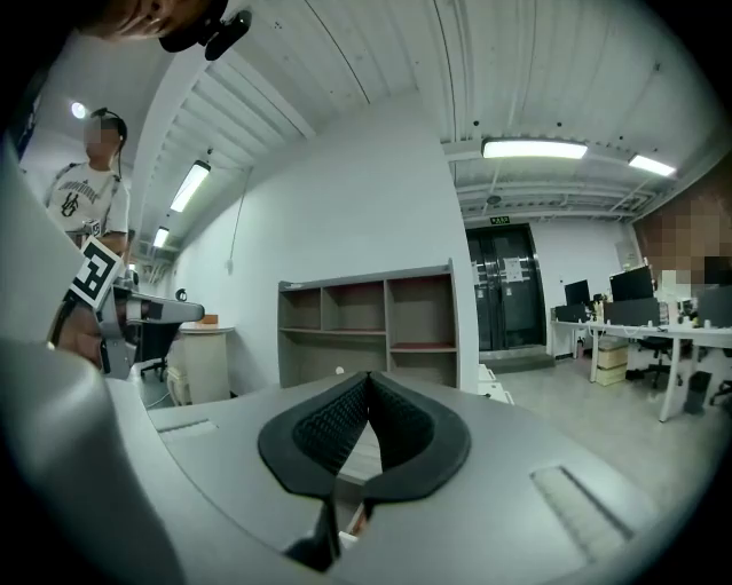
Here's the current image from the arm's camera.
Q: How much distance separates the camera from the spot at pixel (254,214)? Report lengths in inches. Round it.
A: 55 in
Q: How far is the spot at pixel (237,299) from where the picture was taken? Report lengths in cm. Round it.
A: 134 cm
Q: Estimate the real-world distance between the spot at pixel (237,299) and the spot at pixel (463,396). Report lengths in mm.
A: 1736 mm
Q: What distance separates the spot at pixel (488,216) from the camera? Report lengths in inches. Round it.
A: 97 in
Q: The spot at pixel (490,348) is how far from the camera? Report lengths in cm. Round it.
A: 275 cm
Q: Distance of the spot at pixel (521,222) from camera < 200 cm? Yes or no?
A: no
